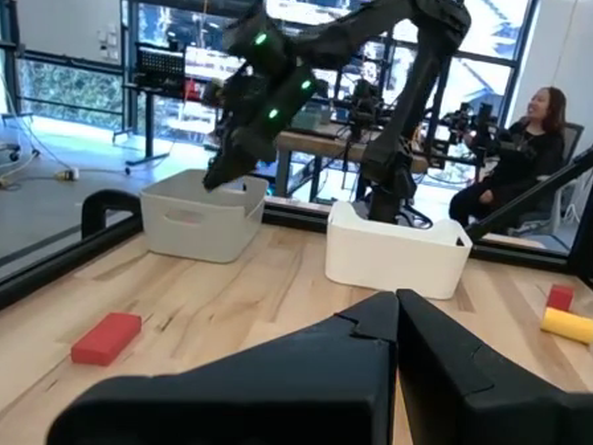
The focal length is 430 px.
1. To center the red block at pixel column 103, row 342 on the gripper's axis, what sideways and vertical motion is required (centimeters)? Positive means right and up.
(-23.0, -16.0)
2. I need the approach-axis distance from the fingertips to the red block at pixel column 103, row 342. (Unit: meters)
0.221
